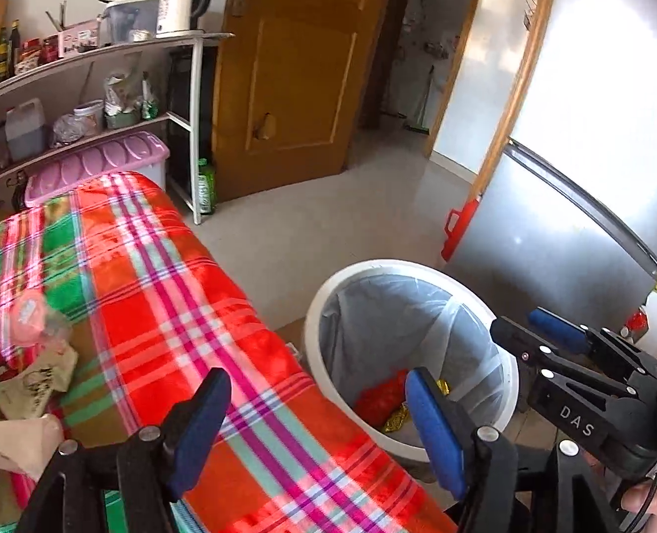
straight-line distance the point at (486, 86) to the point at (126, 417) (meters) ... 2.595
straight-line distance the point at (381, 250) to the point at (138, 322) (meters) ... 1.117
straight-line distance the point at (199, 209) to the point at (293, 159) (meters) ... 0.533
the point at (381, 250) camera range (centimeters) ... 124.3
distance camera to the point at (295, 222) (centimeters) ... 126.2
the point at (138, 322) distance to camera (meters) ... 0.190
